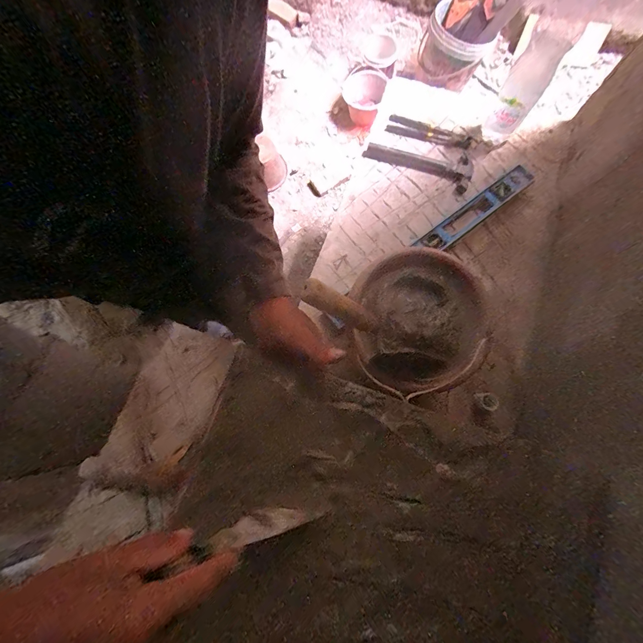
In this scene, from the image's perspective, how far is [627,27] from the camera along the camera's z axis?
1.721 m

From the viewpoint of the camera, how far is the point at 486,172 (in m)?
0.818

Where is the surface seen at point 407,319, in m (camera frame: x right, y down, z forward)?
(0.150, -0.003, 0.542)

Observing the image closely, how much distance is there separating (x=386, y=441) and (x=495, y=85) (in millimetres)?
2446

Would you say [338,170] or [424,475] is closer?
[424,475]

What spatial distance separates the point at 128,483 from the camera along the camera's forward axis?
441 millimetres

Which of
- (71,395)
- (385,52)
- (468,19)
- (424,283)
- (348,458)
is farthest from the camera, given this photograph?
(385,52)

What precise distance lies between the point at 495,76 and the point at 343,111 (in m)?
0.997

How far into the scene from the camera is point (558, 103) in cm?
204.4

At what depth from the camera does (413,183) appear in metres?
0.801

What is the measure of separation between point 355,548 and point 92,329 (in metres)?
0.496

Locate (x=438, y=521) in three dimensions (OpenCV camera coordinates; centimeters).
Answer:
(14.1, 24.2, 37.7)

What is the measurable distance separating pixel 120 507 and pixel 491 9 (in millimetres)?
2463

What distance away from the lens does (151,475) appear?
1.456 ft

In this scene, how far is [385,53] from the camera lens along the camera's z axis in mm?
1902

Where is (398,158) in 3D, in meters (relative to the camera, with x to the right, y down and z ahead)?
(0.198, -0.417, 0.800)

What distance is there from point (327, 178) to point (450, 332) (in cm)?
140.8

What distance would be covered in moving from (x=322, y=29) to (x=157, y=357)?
256.7 centimetres

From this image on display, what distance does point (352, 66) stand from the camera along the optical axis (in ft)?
6.257

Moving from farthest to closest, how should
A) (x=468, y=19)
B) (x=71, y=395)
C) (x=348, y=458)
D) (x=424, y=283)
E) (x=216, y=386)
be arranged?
(x=468, y=19) > (x=71, y=395) > (x=424, y=283) > (x=216, y=386) > (x=348, y=458)

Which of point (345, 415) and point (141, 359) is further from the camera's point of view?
point (141, 359)

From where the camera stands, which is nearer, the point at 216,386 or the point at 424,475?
the point at 424,475

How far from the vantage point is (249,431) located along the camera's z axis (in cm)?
39.0
